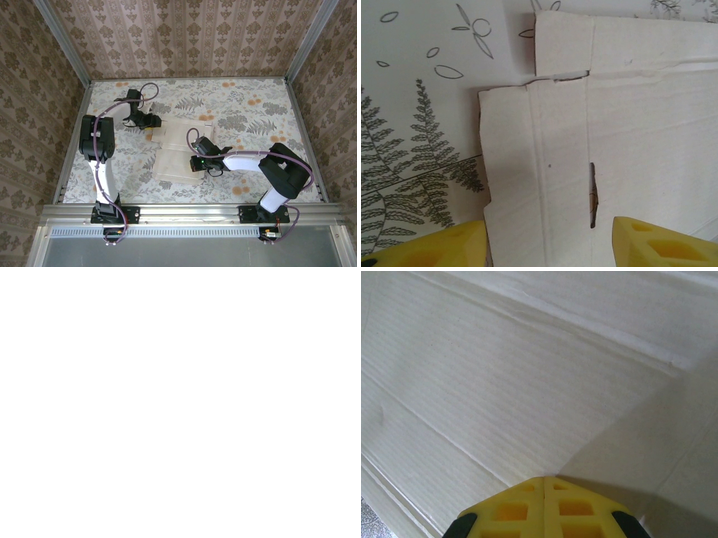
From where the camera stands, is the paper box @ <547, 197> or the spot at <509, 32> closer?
That's the spot at <509, 32>.
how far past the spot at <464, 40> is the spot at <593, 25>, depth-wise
About 2.6 cm.
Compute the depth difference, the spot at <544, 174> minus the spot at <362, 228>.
The spot at <544, 174> sits 3.3 cm further back.
